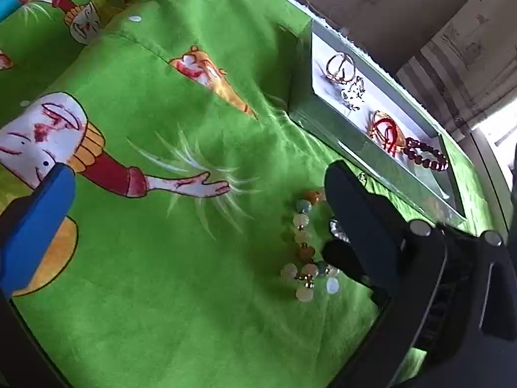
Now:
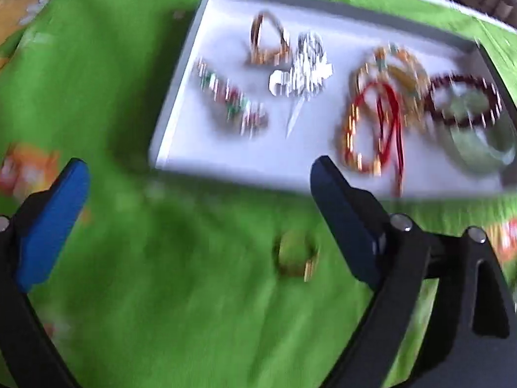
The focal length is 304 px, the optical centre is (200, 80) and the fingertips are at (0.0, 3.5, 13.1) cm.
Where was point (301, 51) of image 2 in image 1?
[355, 85]
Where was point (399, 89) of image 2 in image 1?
[397, 132]
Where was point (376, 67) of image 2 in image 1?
[384, 115]
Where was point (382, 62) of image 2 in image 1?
[388, 114]
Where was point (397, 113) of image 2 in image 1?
[395, 141]
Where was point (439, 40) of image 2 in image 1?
[418, 122]
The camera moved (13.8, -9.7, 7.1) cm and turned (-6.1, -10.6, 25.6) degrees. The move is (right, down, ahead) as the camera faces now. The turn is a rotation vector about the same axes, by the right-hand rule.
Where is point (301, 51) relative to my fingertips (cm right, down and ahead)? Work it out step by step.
In image 1: (355, 85)
Lens distortion: too large to triangulate
Depth: about 20.4 cm
Right of the camera: about 7.1 cm
Down from the camera: about -2.0 cm
Offset = (right, down, depth) - fingertips = (7.1, -2.0, 20.4) - (0.0, 3.5, 13.1) = (7.1, -5.5, 7.3) cm
Between the fingers? no
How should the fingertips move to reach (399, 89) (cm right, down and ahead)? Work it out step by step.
In image 1: (397, 132)
Lens distortion: too large to triangulate
Depth: about 19.6 cm
Right of the camera: about 15.2 cm
Down from the camera: about 0.7 cm
Offset = (right, down, depth) - fingertips = (15.2, 0.7, 19.6) - (0.0, 3.5, 13.1) = (15.2, -2.8, 6.5) cm
Between the fingers? no
